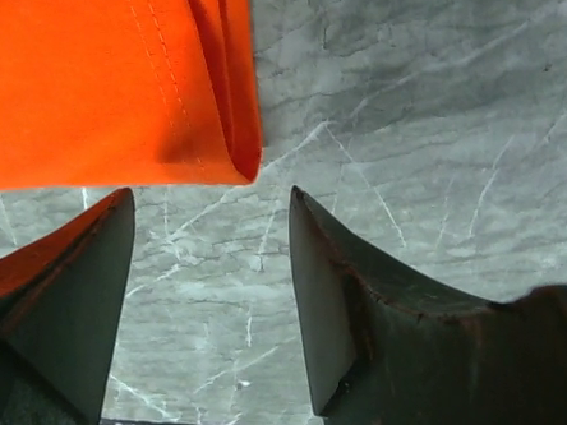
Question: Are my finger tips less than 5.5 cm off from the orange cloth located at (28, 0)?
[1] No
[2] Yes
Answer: 1

